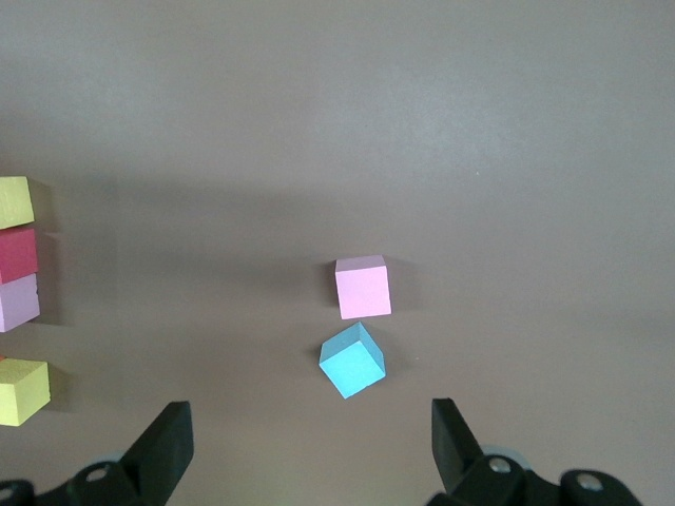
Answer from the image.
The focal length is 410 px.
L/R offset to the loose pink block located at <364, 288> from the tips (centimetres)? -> Right 4.2 centimetres.
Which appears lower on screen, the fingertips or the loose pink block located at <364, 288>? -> The fingertips.
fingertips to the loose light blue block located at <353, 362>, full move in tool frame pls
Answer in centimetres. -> Right 3.1 centimetres, then down 11.1 centimetres, then forward 32.8 centimetres.
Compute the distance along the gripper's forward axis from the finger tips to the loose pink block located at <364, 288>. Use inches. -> 12.3 inches.
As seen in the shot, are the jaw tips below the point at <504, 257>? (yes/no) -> Yes.
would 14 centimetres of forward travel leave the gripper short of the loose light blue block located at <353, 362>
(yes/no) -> Yes.
